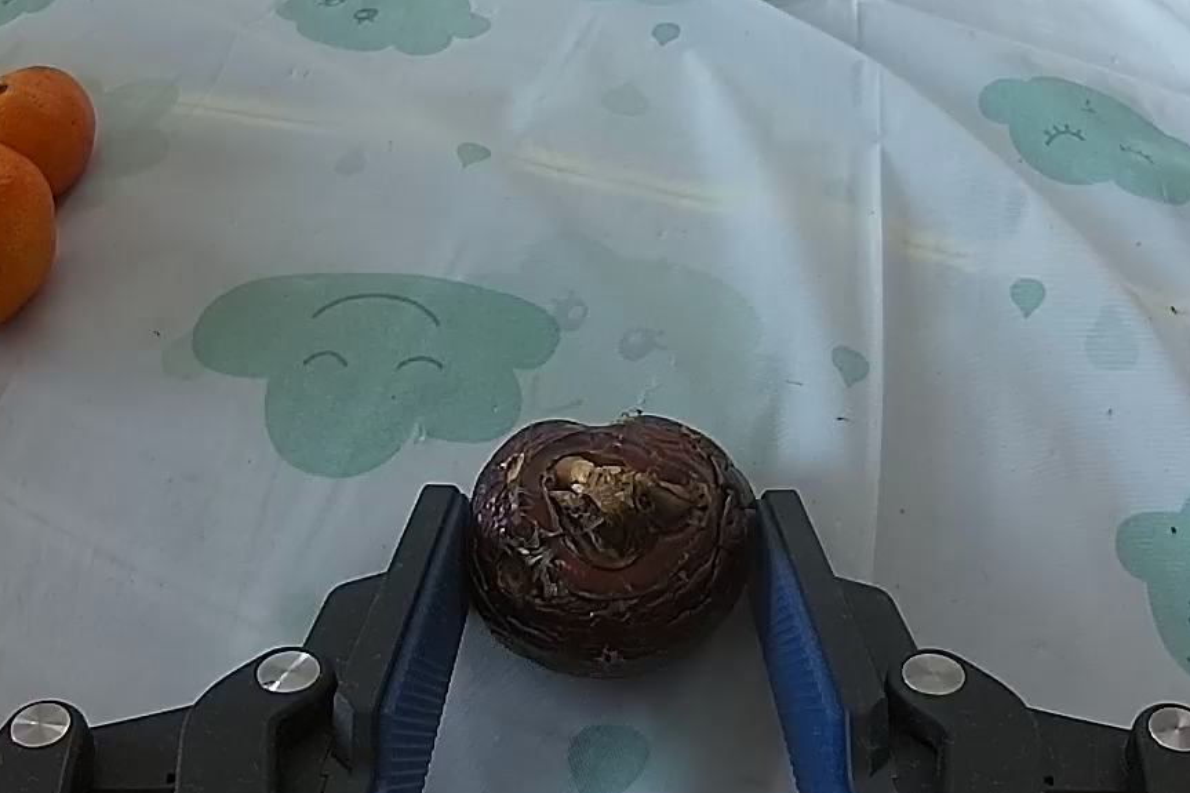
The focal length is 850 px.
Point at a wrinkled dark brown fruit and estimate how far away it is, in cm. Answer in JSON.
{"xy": [612, 542], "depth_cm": 10.3}
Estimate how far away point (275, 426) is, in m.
0.14
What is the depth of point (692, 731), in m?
0.11
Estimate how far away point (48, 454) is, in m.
0.13
